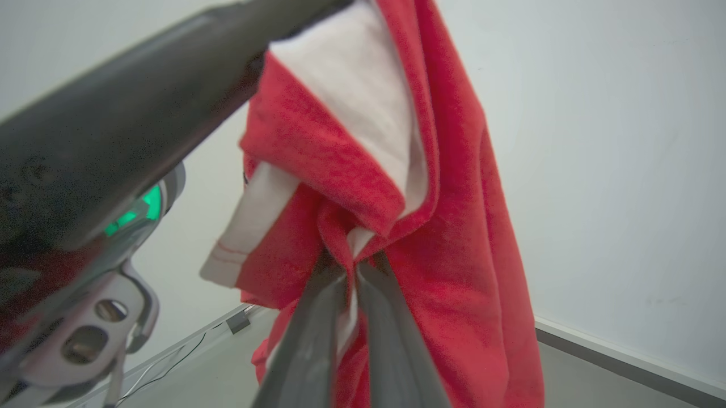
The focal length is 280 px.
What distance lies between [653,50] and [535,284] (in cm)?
46.0

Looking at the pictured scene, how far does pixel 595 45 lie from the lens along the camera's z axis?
38.9 centimetres

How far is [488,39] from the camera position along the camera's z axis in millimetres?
491

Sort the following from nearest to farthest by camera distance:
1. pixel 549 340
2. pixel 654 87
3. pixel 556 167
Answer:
pixel 654 87 → pixel 556 167 → pixel 549 340

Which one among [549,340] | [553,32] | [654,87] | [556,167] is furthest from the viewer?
[549,340]

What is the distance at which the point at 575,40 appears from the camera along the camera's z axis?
15.86 inches

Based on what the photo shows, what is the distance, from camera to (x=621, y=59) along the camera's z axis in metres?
0.374

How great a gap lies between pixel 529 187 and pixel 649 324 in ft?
1.069

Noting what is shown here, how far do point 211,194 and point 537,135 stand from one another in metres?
0.728

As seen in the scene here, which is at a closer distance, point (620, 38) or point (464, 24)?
point (620, 38)

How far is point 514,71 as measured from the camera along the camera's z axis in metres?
0.484

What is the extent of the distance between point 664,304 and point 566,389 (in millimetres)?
261

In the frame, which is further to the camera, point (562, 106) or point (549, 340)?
point (549, 340)

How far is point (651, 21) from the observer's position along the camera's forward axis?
335 millimetres

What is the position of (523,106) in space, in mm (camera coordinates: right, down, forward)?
(295, -213, 499)

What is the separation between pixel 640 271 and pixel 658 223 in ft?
0.307

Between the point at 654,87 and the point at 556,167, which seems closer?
the point at 654,87

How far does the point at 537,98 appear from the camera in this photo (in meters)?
0.476

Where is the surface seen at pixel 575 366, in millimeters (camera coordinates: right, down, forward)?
(477, 315, 600)

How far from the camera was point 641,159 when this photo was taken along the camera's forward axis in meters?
0.403

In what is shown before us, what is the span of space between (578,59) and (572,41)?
2.9cm

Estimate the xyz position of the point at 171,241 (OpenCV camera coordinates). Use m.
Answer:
(-0.470, 0.042, 0.690)

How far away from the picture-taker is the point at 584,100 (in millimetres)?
427
